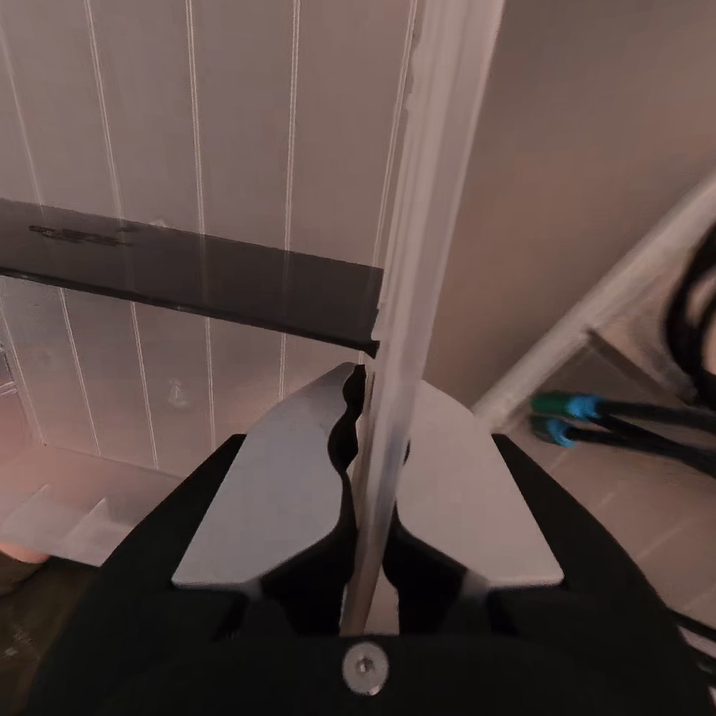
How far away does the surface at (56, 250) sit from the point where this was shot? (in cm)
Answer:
Roughly 12.8 cm
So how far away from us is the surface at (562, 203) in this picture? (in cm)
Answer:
Roughly 24.1 cm
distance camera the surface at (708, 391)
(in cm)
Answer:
Roughly 18.4 cm
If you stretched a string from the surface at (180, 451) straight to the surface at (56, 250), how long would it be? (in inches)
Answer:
Roughly 5.7 in
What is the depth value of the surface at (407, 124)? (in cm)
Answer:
Roughly 15.2 cm
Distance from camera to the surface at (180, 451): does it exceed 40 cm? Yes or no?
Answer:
No
